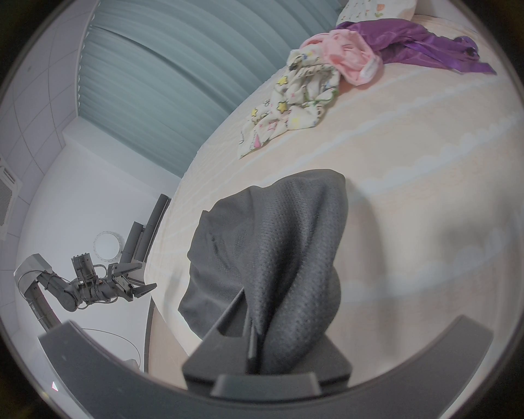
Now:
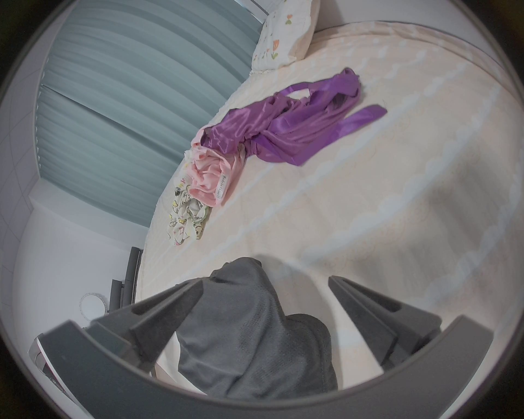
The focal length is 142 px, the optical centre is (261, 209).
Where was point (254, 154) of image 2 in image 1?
[397, 61]
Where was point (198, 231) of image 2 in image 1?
[320, 112]
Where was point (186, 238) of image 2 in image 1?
[280, 135]
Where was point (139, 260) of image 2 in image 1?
[166, 207]
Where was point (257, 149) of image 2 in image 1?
[406, 55]
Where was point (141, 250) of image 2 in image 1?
[170, 197]
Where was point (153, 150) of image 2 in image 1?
[207, 96]
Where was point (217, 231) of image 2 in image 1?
[367, 106]
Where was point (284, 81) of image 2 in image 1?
out of view
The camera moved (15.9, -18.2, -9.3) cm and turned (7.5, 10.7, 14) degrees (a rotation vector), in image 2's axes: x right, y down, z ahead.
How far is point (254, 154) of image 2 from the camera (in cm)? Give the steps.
In image 1: (397, 61)
Lens distortion: too large to triangulate
Depth ≈ 27.1 cm
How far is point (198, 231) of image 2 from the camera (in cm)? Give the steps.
In image 1: (320, 112)
Lens distortion: too large to triangulate
Depth ≈ 29.9 cm
